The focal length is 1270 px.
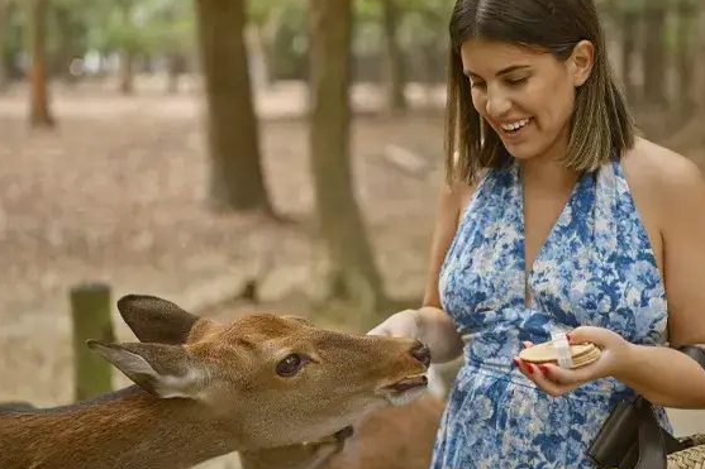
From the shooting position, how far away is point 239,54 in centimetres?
1086

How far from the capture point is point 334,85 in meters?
7.72

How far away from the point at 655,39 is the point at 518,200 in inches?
796

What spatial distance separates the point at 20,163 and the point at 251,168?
1.98 meters

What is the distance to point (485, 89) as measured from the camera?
2139 mm

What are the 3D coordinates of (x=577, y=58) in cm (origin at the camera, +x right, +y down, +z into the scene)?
(38, -29, 211)

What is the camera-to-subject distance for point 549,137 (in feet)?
7.02

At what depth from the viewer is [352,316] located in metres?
7.42

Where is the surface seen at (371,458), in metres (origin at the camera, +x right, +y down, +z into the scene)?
(0.05, 0.60, 3.44)

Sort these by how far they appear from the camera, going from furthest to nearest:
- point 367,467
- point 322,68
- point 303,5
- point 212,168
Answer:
point 303,5
point 212,168
point 322,68
point 367,467

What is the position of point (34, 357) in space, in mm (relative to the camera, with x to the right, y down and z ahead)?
(-1720, 664, 6959)

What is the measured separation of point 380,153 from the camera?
1704 centimetres

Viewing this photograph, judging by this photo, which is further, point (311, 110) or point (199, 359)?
point (311, 110)

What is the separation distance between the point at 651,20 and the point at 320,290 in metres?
14.9

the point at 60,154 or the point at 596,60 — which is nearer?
the point at 596,60

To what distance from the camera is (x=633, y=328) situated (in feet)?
6.80

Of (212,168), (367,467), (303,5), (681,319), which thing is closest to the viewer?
(681,319)

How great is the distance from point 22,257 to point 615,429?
7660 mm

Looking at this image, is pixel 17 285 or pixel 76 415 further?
pixel 17 285

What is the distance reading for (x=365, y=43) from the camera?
1166 inches

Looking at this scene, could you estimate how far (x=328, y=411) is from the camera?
2.30m

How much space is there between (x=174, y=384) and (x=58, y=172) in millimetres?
9607

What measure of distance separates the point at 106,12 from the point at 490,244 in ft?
50.6
